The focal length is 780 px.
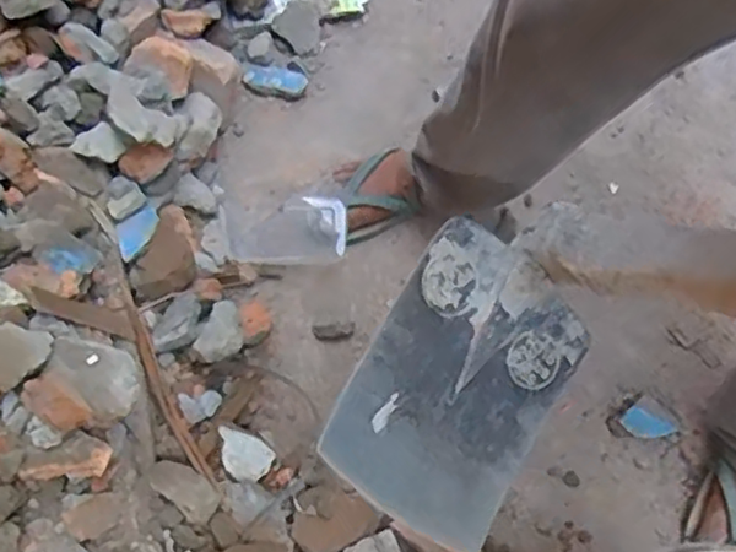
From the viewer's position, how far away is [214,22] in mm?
1163

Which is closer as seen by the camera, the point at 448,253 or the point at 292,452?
the point at 448,253

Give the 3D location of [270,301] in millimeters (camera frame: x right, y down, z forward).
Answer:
(-134, 36, 1059)

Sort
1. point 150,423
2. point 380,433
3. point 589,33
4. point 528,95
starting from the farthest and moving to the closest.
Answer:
1. point 150,423
2. point 528,95
3. point 589,33
4. point 380,433

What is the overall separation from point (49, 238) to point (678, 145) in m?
0.895

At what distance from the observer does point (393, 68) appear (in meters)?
1.248

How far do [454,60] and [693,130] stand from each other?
14.74 inches

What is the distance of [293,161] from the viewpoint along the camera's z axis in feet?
3.823

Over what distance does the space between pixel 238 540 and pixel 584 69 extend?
60.3cm

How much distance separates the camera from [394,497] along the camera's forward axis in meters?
0.554

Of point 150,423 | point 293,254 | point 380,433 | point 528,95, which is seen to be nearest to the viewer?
point 380,433

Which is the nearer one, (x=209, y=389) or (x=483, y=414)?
(x=483, y=414)

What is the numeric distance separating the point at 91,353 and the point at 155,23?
0.504m

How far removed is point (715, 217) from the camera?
113.1cm

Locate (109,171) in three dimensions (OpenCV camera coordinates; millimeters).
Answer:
(-331, -132, 995)

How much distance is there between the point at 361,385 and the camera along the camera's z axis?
21.93 inches

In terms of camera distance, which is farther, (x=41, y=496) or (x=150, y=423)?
(x=150, y=423)

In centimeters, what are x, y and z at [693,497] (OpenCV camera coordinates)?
(40.9, 28.0, 97.0)

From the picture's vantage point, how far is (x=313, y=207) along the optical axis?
42.81 inches

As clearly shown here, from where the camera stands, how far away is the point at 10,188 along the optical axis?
89.9 cm

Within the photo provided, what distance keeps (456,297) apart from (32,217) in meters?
0.543

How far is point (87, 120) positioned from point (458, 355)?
0.611 meters

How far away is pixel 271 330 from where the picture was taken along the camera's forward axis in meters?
1.047
